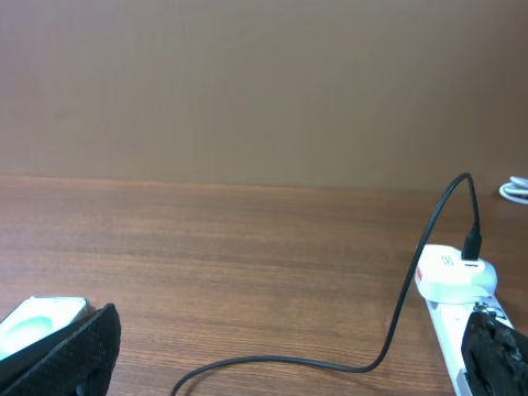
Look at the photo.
**Question:** How far do I need to slide sideways to line up with the phone?
**Answer:** Left 24.0 centimetres

**Question:** How far should I advance the hand so its fingertips are level with the phone?
**Answer:** 19.0 centimetres

